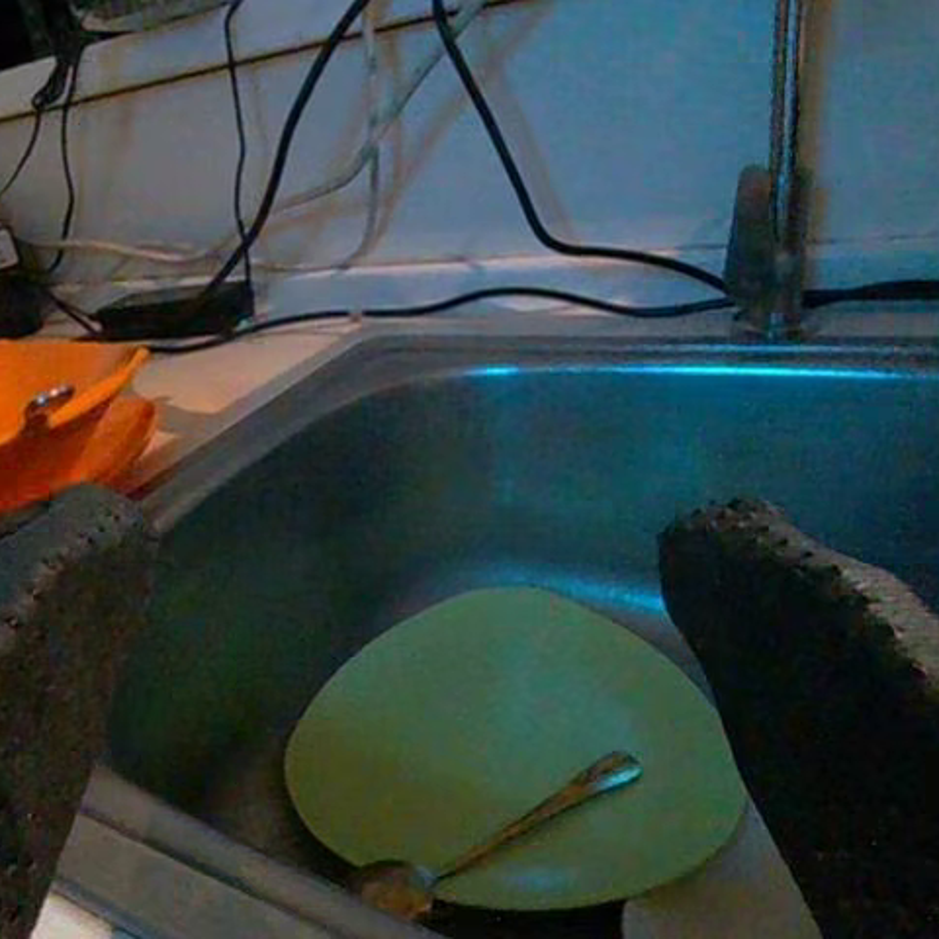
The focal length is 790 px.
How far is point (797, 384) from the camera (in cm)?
40.8
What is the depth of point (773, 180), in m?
0.413
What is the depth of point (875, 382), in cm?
38.8
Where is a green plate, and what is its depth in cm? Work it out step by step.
Position in the image: (509, 744)
Edges: (330, 679), (729, 840)
Apparent span = sqrt((729 - 330)^2 + (840 - 679)^2) = 430 px
Real span ≈ 23.0 cm
Depth = focal length * real span / apparent span = 790 * 23.0 / 430 = 42.3 cm
